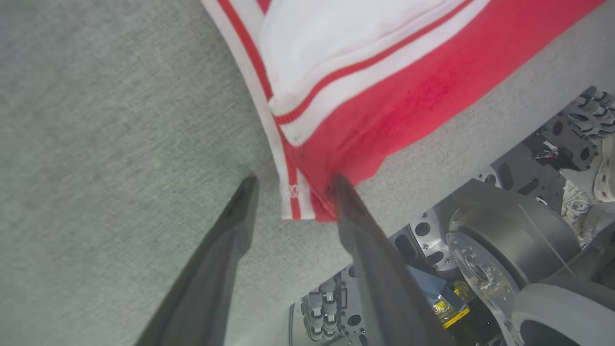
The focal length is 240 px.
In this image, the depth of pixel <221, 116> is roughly 9.5 cm.
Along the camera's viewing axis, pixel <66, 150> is 8.5 cm out.
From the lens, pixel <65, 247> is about 9.7 cm away.
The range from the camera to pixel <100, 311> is 11.2 cm.
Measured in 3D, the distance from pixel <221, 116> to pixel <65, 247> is 9.2 cm.
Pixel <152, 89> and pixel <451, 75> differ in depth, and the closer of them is pixel <152, 89>.
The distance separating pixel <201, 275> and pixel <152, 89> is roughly 6.9 cm.
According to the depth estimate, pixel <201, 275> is 6.3 cm from the camera.
